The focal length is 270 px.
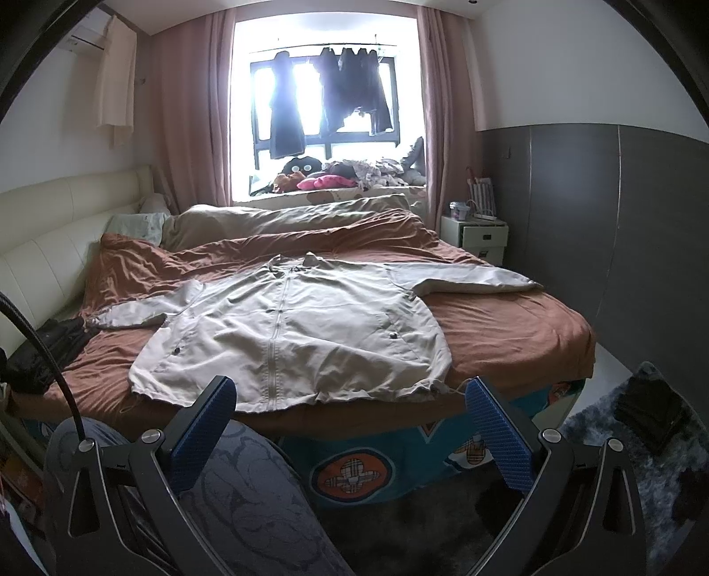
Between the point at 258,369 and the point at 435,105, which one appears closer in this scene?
the point at 258,369

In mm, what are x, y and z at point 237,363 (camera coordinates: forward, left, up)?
(425, 185, -99)

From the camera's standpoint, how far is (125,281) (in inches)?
33.86

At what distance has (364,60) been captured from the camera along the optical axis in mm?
1749

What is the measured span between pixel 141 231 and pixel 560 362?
5.796 feet

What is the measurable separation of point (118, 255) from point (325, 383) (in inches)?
46.65

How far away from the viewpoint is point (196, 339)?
1.557 ft

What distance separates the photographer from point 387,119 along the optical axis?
79.42 inches

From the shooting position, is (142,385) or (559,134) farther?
(559,134)

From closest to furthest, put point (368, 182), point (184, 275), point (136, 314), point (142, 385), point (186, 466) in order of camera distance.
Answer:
point (186, 466) < point (142, 385) < point (136, 314) < point (184, 275) < point (368, 182)

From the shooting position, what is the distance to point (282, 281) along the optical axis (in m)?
0.738

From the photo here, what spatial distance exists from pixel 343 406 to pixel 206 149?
6.366 ft

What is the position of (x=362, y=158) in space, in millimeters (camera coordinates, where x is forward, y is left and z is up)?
(2084, -90, 1169)

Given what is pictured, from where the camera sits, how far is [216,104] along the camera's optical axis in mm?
1392

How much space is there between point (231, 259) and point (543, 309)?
1.120m

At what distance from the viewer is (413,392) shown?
1.167 feet

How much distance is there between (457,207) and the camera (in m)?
1.709
